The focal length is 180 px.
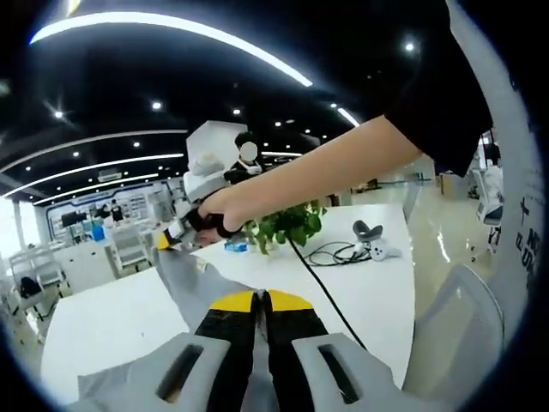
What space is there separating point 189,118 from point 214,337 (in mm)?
4107

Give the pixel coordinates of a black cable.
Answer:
(336,255)

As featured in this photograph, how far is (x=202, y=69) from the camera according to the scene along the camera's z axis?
202.7 cm

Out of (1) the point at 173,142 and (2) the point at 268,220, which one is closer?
(2) the point at 268,220

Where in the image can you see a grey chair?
(450,335)

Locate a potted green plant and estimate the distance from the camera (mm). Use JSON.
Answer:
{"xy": [286, 227], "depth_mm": 787}

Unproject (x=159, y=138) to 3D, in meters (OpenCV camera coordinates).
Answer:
(-2.788, -1.793, 3.778)

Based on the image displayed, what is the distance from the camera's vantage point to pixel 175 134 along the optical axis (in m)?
3.902

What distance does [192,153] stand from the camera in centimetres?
390.2

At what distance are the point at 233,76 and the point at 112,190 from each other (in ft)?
17.947

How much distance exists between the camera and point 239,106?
335.7cm

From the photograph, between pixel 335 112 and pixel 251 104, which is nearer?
pixel 251 104

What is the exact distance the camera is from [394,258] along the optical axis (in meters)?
0.575

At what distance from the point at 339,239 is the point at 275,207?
810mm

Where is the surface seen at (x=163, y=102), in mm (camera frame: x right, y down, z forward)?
(-1874, -1896, 2430)

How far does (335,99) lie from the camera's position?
3.536 metres

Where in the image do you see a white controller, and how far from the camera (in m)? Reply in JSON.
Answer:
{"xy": [378, 249], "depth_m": 0.610}

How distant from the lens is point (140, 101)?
2.100 meters

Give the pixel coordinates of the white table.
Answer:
(111, 317)

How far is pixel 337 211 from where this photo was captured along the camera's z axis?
5.371 ft

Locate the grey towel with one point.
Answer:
(193,276)

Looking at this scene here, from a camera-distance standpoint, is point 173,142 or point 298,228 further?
point 173,142

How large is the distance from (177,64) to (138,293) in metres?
2.776
